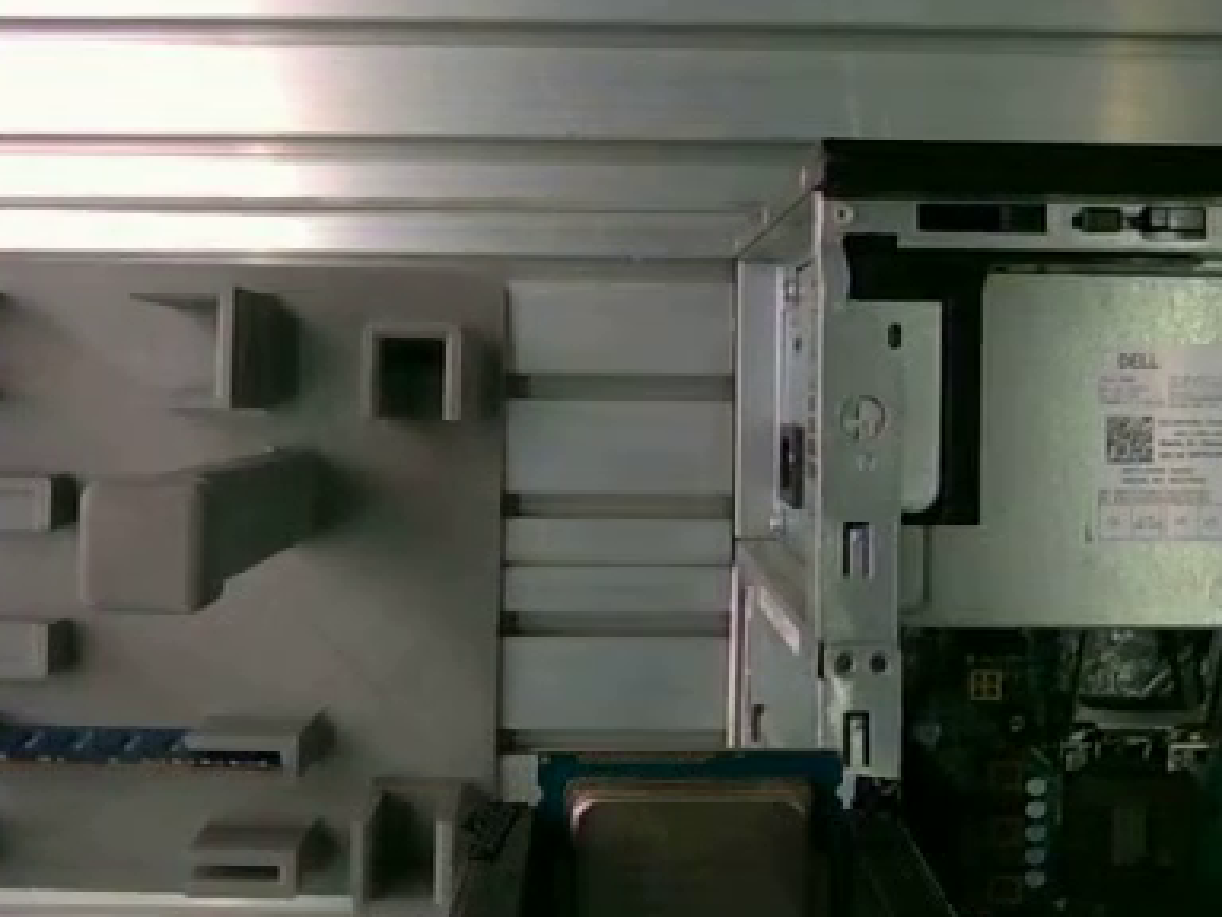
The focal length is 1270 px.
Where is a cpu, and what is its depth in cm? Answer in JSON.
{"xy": [688, 912], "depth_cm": 15.0}
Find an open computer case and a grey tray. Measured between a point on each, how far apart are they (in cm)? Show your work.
Open computer case: pixel (1191, 444), depth ~ 26.9 cm
Grey tray: pixel (144, 571), depth ~ 27.9 cm
Difference across the image ~ 23.0 cm
Depth difference = 27.9 - 26.9 = 1.0 cm
Distance = sqrt(difference across the image**2 + depth difference**2) = sqrt(23.0**2 + 1.0**2) = 23.0 cm
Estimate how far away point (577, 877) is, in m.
0.150
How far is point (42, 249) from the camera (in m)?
0.428
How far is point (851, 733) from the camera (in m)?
0.253
